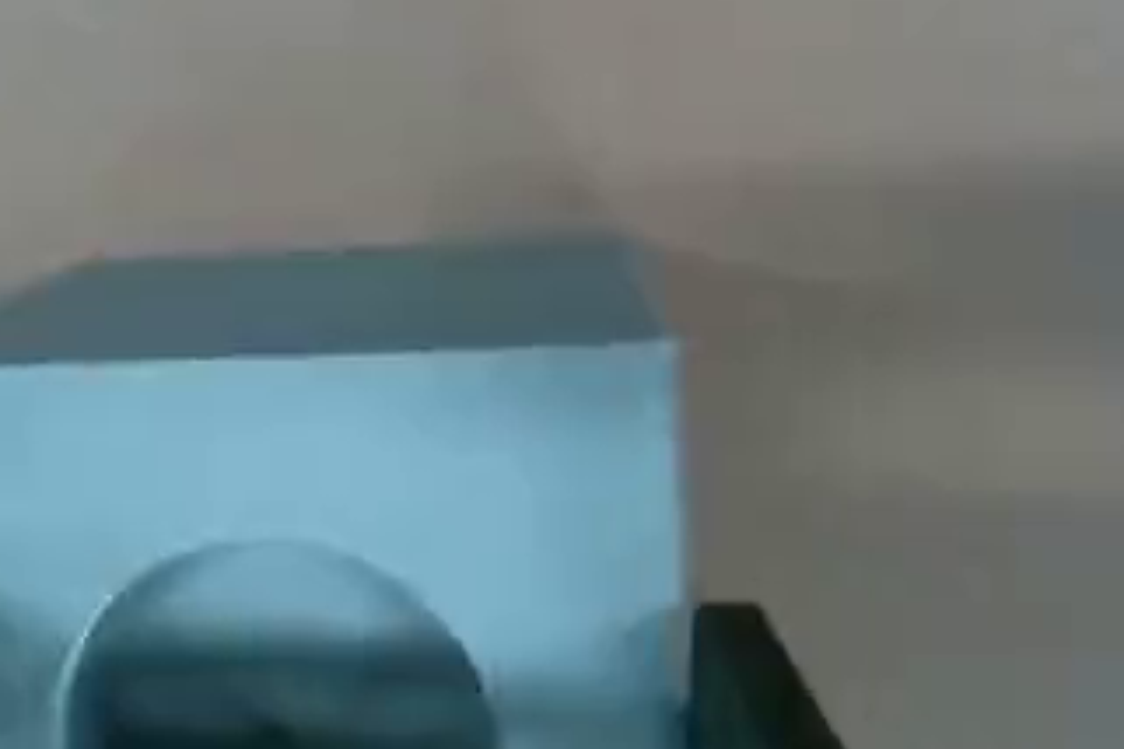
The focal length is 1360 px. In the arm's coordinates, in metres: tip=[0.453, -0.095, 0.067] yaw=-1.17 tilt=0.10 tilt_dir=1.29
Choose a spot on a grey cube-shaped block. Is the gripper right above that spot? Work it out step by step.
Grey cube-shaped block: pixel (295, 722)
Spot straight below the gripper: (299, 619)
Offset right in the picture ≈ -0.001 m
Offset up in the picture ≈ -0.013 m
Picture right, in the arm's axes = (cos(yaw), sin(yaw)) = (cos(-1.17), sin(-1.17)) = (0.390, -0.921)
Picture up, in the arm's axes = (-sin(yaw), cos(yaw)) = (0.921, 0.390)
Move = offset right × picture right + offset up × picture up = -0.001 × (0.390, -0.921) + (-0.013) × (0.921, 0.390) = (-0.012, -0.004) m
Target = tip + move = (0.453, -0.095) + (-0.012, -0.004) = (0.441, -0.099) m
Distance to move = √((-0.012)² + (-0.004)²) = 0.013 m
Lined up (within 0.02 m)? 0.013 < 0.02, so yes
